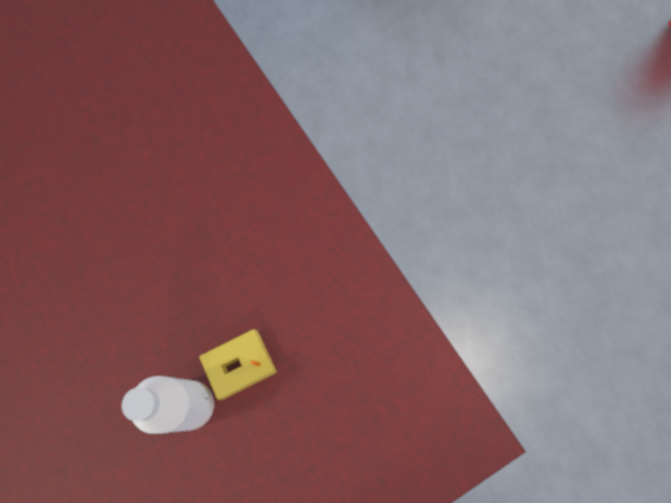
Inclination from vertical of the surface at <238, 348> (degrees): 90
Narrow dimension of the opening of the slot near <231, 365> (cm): 1.2
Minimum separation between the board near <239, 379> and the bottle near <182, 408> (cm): 0.9
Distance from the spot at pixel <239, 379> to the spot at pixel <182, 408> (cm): 9.0
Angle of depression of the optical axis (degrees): 73
